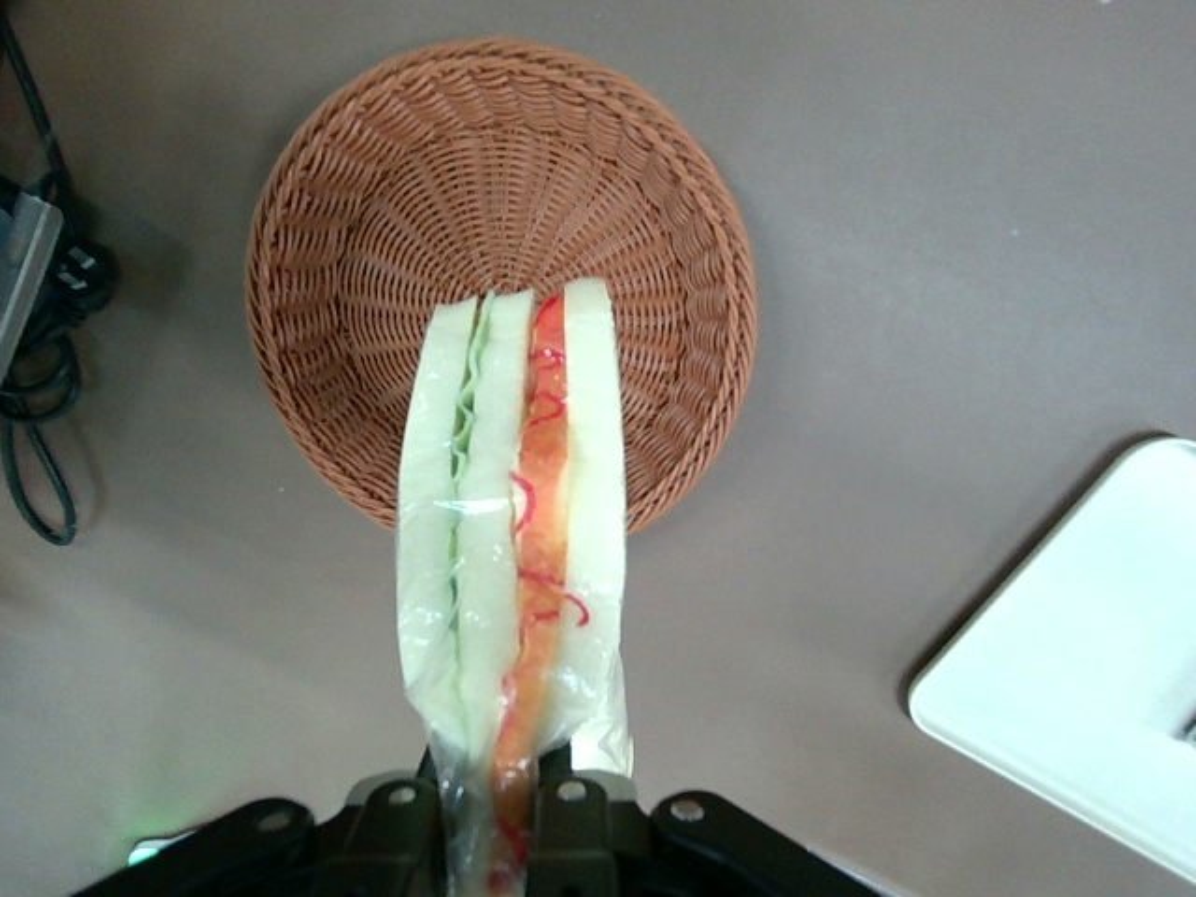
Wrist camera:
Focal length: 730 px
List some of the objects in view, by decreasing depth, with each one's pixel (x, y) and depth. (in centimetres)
white plastic tray: [1075, 683], 52.1 cm
brown wicker basket: [455, 170], 42.1 cm

